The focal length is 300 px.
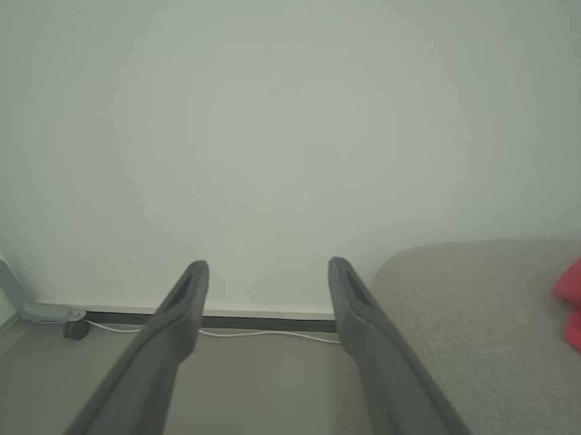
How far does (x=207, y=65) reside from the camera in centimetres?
52.4

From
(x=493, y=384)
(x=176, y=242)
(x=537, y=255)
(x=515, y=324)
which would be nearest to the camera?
(x=493, y=384)

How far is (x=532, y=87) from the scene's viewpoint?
1.671 ft

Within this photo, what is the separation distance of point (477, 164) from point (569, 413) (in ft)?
1.47

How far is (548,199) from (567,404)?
48.9 centimetres

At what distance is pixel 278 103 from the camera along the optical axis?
0.55m

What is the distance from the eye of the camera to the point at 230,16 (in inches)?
19.37

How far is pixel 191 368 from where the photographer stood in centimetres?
67.1

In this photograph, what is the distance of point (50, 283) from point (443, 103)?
3.456 ft

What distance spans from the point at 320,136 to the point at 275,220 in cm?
19.5

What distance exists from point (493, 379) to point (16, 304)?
1088mm

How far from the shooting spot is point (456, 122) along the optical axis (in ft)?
1.78

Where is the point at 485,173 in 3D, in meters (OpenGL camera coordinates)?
(0.354, 0.079, -0.577)

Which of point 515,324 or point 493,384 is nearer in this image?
point 493,384

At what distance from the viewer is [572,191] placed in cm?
57.9

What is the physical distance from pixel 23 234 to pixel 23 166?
20.4cm

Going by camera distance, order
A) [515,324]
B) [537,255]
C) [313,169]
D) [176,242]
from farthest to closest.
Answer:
[176,242]
[313,169]
[537,255]
[515,324]

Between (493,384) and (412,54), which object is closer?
(493,384)

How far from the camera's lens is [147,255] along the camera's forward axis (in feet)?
2.34

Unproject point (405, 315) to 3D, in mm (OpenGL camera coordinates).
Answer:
(141, -121, -372)

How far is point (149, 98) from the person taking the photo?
1.812 ft

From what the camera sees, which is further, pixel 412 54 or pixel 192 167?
pixel 192 167

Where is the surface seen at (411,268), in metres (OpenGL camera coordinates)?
(0.173, -0.074, -0.442)
